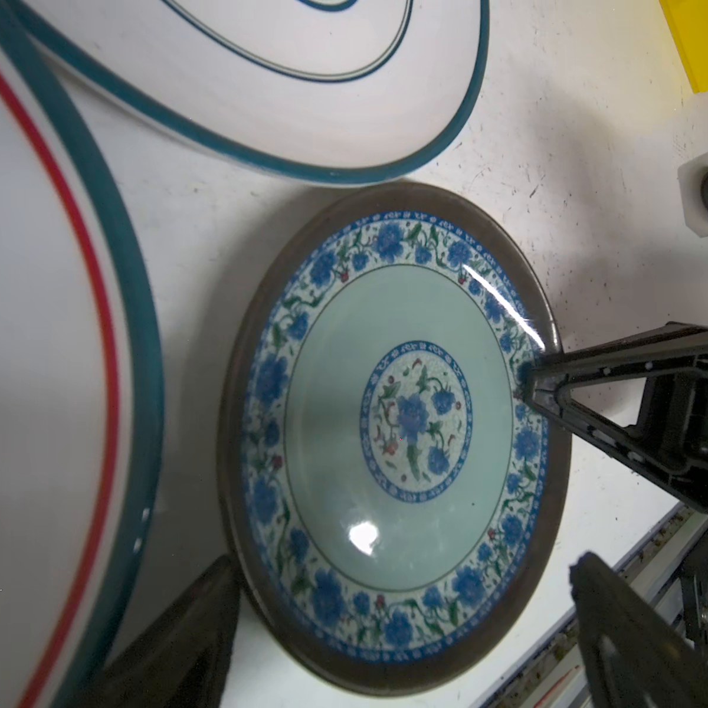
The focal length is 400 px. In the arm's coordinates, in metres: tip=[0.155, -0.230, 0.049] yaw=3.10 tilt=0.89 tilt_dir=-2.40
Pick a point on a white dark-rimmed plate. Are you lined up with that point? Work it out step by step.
White dark-rimmed plate: at (3, 374)
Going straight down, the gripper lands at: (335, 535)
Error right in the image ≈ -0.074 m
Error up in the image ≈ 0.043 m
Image right, in the arm's axes = (cos(yaw), sin(yaw)) = (cos(3.10), sin(3.10)) = (-0.999, 0.042)
Image up, in the arm's axes = (-sin(yaw), cos(yaw)) = (-0.042, -0.999)
Move = error right · image right + error up · image up = -0.074 · (-0.999, 0.042) + 0.043 · (-0.042, -0.999) = (0.072, -0.046) m
Target = tip + move = (0.155, -0.230) + (0.072, -0.046) = (0.227, -0.276) m
Distance to move = √(0.072² + (-0.046)²) = 0.085 m
Lined up (within 0.02 m)? 0.085 ≥ 0.02, so no
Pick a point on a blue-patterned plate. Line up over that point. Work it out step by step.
Blue-patterned plate: at (393, 475)
Going straight down, the gripper lands at: (335, 535)
Error right in the image ≈ 0.022 m
Error up in the image ≈ 0.014 m
Image right, in the arm's axes = (cos(yaw), sin(yaw)) = (cos(3.10), sin(3.10)) = (-0.999, 0.042)
Image up, in the arm's axes = (-sin(yaw), cos(yaw)) = (-0.042, -0.999)
Move = error right · image right + error up · image up = 0.022 · (-0.999, 0.042) + 0.014 · (-0.042, -0.999) = (-0.023, -0.013) m
Target = tip + move = (0.155, -0.230) + (-0.023, -0.013) = (0.132, -0.243) m
Distance to move = √((-0.023)² + (-0.013)²) = 0.026 m
Lined up already (within 0.02 m)? 0.026 ≥ 0.02, so no
